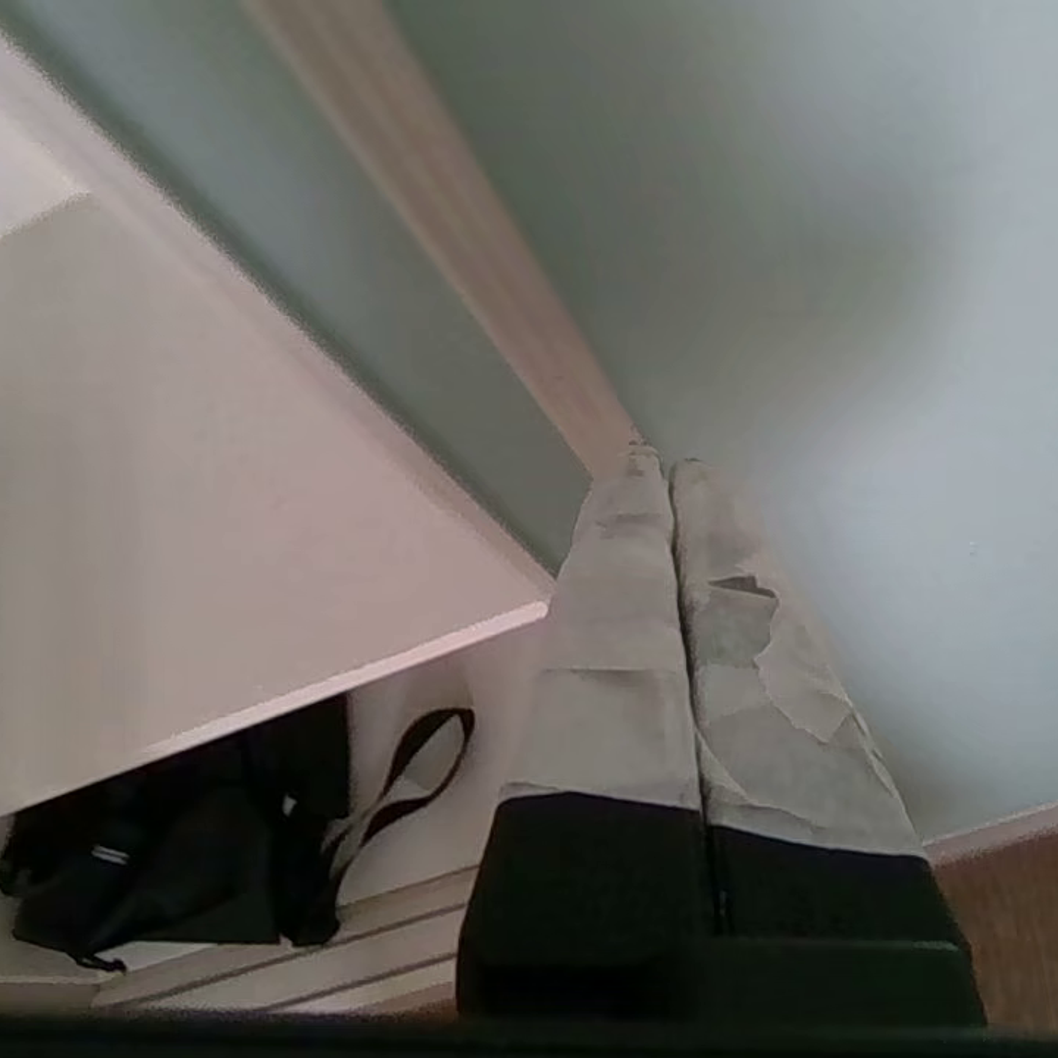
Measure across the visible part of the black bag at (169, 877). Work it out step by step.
Physical size ≈ 46.1 cm
Opposite edges: (13, 934), (458, 772)
Size in pixels = √((458 - 13)² + (934 - 772)²) = 474 px
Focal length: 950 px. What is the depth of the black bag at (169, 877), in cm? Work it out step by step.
Depth = focal length · physical size / size in pixels = 950 · 46.1 / 474 = 92.4 cm
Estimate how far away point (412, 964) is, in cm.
89.8
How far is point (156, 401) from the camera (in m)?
0.626
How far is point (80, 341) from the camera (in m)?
0.684
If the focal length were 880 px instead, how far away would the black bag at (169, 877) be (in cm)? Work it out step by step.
Depth = focal length · physical size / size in pixels = 880 · 46.1 / 474 = 85.6 cm
